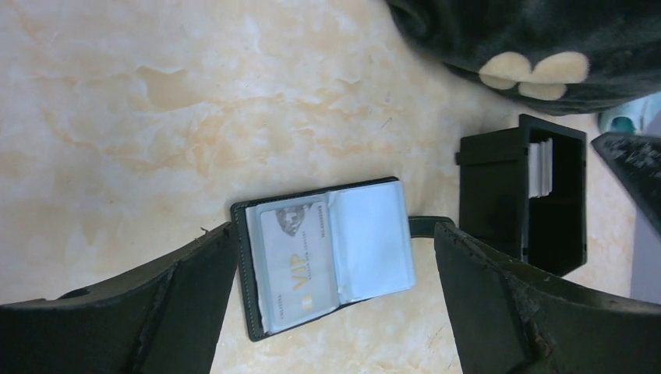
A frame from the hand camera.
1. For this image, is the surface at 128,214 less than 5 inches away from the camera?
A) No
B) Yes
A)
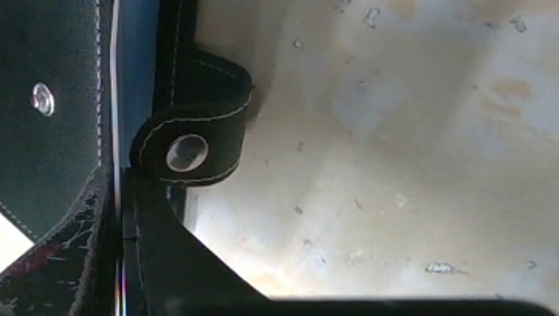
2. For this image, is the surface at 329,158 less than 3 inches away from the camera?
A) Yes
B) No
B)
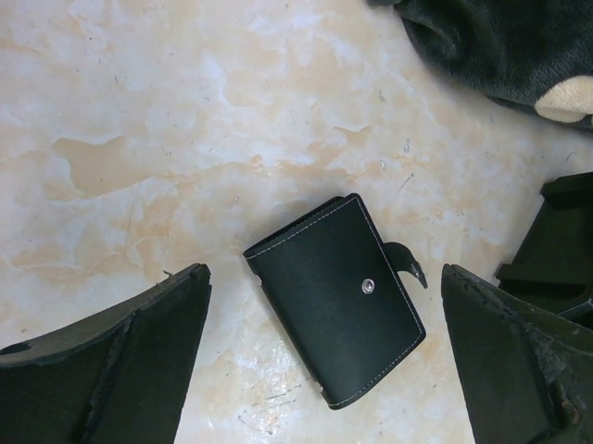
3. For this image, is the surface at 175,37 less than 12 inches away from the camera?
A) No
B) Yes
B)
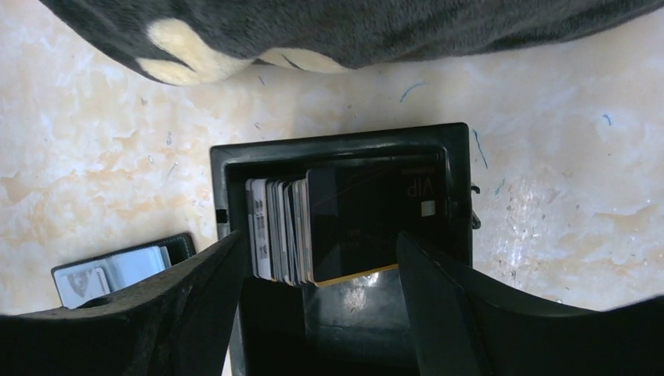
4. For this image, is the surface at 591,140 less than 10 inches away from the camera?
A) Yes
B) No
A)
